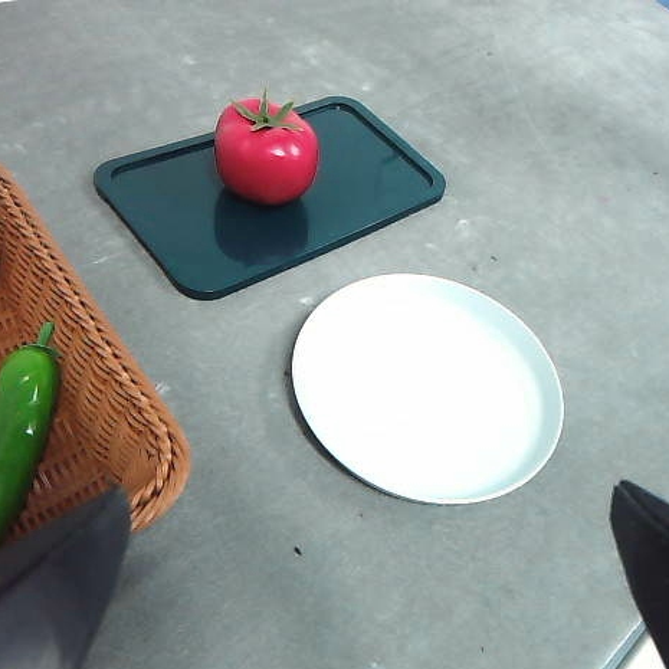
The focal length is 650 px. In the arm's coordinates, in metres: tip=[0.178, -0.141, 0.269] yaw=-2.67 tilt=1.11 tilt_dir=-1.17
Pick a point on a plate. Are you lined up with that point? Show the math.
Plate: at (426, 386)
Where the gripper would land if lowered vertically: below the image
Error right in the image ≈ 0.067 m
Error up in the image ≈ 0.226 m
Image right, in the arm's axes = (cos(yaw), sin(yaw)) = (cos(-2.67), sin(-2.67)) = (-0.891, -0.454)
Image up, in the arm's axes = (-sin(yaw), cos(yaw)) = (0.454, -0.891)
Move = error right × image right + error up × image up = 0.067 × (-0.891, -0.454) + 0.226 × (0.454, -0.891) = (0.043, -0.232) m
Goal = tip + move = (0.178, -0.141) + (0.043, -0.232) = (0.221, -0.373) m
Length of the move = √(0.043² + (-0.232)²) = 0.236 m
Lined up (within 0.02 m)? 0.236 ≥ 0.02, so no
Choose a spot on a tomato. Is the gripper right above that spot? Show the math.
Tomato: at (268, 151)
Where the gripper would land if lowered vertically: below the image
Error right in the image ≈ -0.059 m
Error up in the image ≈ 0.382 m
Image right, in the arm's axes = (cos(yaw), sin(yaw)) = (cos(-2.67), sin(-2.67)) = (-0.891, -0.454)
Image up, in the arm's axes = (-sin(yaw), cos(yaw)) = (0.454, -0.891)
Move = error right × image right + error up × image up = -0.059 × (-0.891, -0.454) + 0.382 × (0.454, -0.891) = (0.226, -0.314) m
Goal = tip + move = (0.178, -0.141) + (0.226, -0.314) = (0.404, -0.455) m
Length of the move = √(0.226² + (-0.314)²) = 0.387 m
Lined up (within 0.02 m)? 0.387 ≥ 0.02, so no
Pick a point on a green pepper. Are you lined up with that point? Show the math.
Green pepper: at (5, 453)
Where the gripper would land if lowered vertically: below the image
Error right in the image ≈ -0.164 m
Error up in the image ≈ 0.127 m
Image right, in the arm's axes = (cos(yaw), sin(yaw)) = (cos(-2.67), sin(-2.67)) = (-0.891, -0.454)
Image up, in the arm's axes = (-sin(yaw), cos(yaw)) = (0.454, -0.891)
Move = error right × image right + error up × image up = -0.164 × (-0.891, -0.454) + 0.127 × (0.454, -0.891) = (0.204, -0.039) m
Goal = tip + move = (0.178, -0.141) + (0.204, -0.039) = (0.382, -0.180) m
Length of the move = √(0.204² + (-0.039)²) = 0.208 m
Lined up (within 0.02 m)? 0.208 ≥ 0.02, so no
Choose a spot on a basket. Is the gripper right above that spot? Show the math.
Basket: at (89, 389)
Where the gripper would land if lowered vertically: below the image
Error right in the image ≈ -0.135 m
Error up in the image ≈ 0.170 m
Image right, in the arm's axes = (cos(yaw), sin(yaw)) = (cos(-2.67), sin(-2.67)) = (-0.891, -0.454)
Image up, in the arm's axes = (-sin(yaw), cos(yaw)) = (0.454, -0.891)
Move = error right × image right + error up × image up = -0.135 × (-0.891, -0.454) + 0.170 × (0.454, -0.891) = (0.197, -0.090) m
Goal = tip + move = (0.178, -0.141) + (0.197, -0.090) = (0.375, -0.231) m
Length of the move = √(0.197² + (-0.090)²) = 0.217 m
Lined up (within 0.02 m)? 0.217 ≥ 0.02, so no
